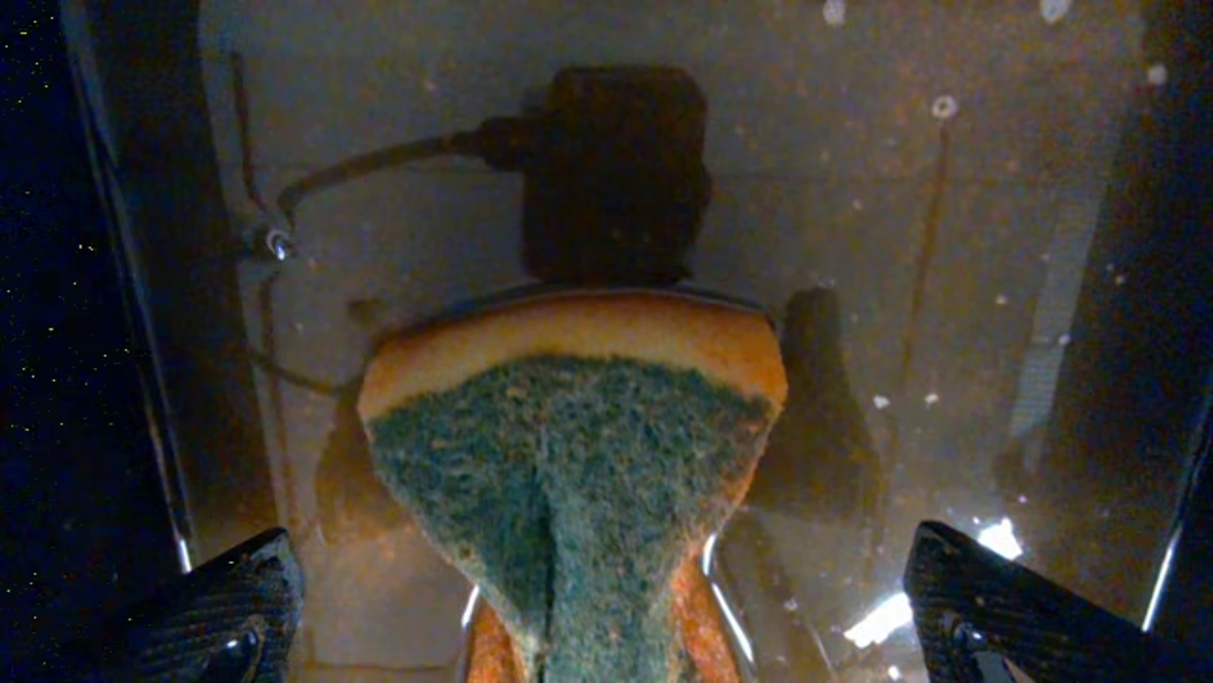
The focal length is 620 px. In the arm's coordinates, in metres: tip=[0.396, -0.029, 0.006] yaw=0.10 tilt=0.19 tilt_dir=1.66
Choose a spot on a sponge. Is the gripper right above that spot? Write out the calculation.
Sponge: at (565, 446)
Going straight down, the gripper lands at: (601, 560)
Gap right in the image ≈ -0.005 m
Gap up in the image ≈ 0.025 m
Image right, in the arm's axes = (cos(yaw), sin(yaw)) = (cos(0.10), sin(0.10)) = (0.995, 0.100)
Image up, in the arm's axes = (-sin(yaw), cos(yaw)) = (-0.100, 0.995)
Move = gap right × image right + gap up × image up = -0.005 × (0.995, 0.100) + 0.025 × (-0.100, 0.995) = (-0.007, 0.024) m
New position = tip + move = (0.396, -0.029) + (-0.007, 0.024) = (0.389, -0.005) m
Length of the move = √((-0.007)² + 0.024²) = 0.025 m
Lined up (within 0.02 m)? 0.025 ≥ 0.02, so no
